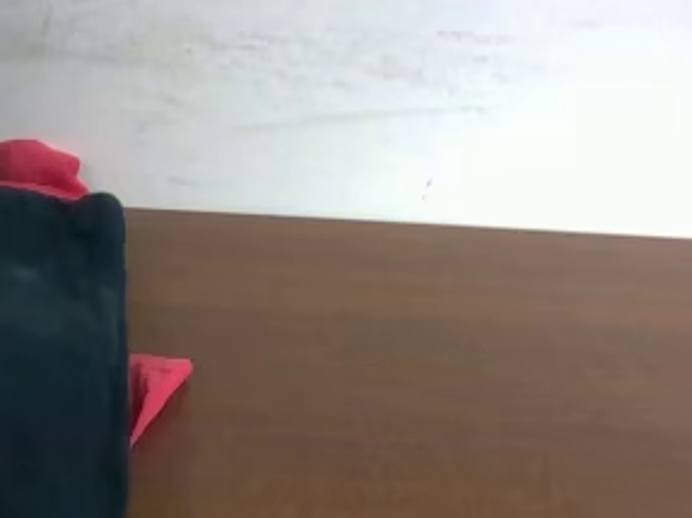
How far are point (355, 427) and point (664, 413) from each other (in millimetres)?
170

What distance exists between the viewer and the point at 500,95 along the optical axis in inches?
24.16

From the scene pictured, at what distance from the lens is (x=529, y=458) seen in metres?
0.400

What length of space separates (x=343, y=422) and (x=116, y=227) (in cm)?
20.9

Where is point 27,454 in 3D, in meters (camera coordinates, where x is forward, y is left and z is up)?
(0.288, 0.125, -0.077)

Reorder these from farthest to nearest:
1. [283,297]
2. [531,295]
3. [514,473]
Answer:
[531,295]
[283,297]
[514,473]

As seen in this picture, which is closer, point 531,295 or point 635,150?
point 531,295

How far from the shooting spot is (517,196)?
0.651 meters

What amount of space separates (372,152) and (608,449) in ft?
0.960

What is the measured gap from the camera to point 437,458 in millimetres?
389

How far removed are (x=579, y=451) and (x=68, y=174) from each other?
0.400m

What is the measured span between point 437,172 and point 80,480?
0.410 meters

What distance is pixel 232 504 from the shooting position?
0.338 metres

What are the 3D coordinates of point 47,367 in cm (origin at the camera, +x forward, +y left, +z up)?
(32.9, 13.2, -4.8)

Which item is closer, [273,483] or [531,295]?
[273,483]

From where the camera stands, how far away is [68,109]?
579 millimetres

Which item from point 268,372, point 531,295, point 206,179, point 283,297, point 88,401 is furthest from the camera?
point 206,179

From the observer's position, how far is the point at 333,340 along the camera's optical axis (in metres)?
0.476

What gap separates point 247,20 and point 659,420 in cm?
36.8

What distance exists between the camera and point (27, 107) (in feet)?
1.883

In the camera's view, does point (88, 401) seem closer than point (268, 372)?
Yes

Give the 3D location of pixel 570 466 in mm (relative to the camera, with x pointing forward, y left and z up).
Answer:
(399, -106, -101)

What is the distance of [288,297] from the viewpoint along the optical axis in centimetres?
51.5
